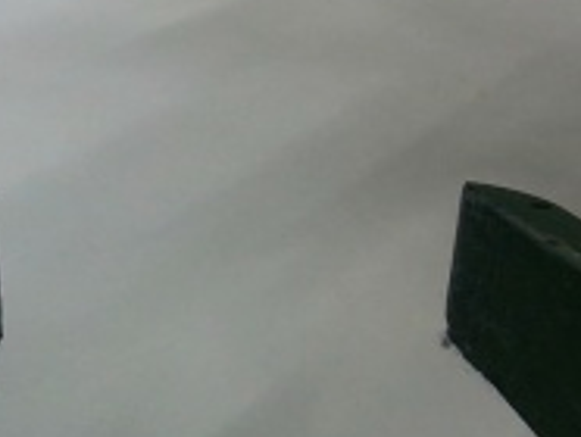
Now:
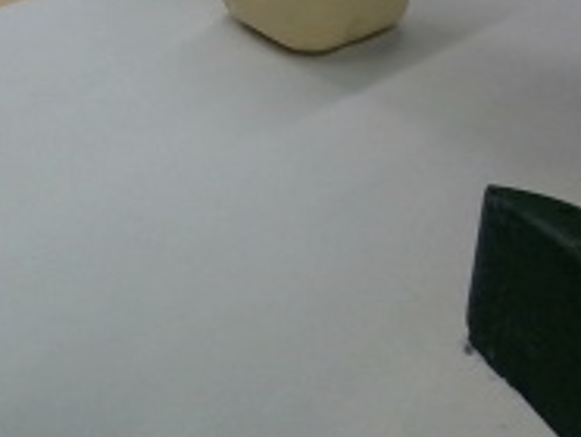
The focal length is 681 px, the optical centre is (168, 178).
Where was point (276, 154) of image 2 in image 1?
[215, 27]
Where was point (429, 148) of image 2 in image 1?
[377, 23]
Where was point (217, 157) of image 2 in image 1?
[151, 30]
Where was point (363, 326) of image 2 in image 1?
[297, 198]
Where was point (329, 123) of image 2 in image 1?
out of view
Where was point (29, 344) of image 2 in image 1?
out of view
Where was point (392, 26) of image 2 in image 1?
out of view
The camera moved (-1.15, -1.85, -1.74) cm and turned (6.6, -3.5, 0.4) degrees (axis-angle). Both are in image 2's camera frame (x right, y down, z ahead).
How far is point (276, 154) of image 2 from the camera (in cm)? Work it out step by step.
Match in image 1: (215, 27)
Lens distortion: small
Without the rotation = (215, 27) rotated by (-6.6, 3.5, -0.4) degrees = (255, 107)
Shift in y = 107 - 154 = -47 px
Pixels from centre = 107 - 178 = -71 px
Depth = (focal length · move down - pixels from centre · move ahead) / shift = (681 · (-1.85) - (-71) · (-1.74)) / (-47) = (-1259.85 - 123.54) / (-47) = -1383.39 / (-47) = 29.4 cm
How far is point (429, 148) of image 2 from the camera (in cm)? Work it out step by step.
Match in image 1: (377, 23)
Lens distortion: small
Without the rotation = (377, 23) rotated by (-6.6, 3.5, -0.4) degrees = (418, 100)
Shift in y = 100 - 148 = -48 px
Pixels from centre = 100 - 178 = -78 px
Depth = (focal length · move down - pixels from centre · move ahead) / shift = (681 · (-1.85) - (-78) · (-1.74)) / (-48) = (-1259.85 - 135.72) / (-48) = -1395.57 / (-48) = 29.1 cm
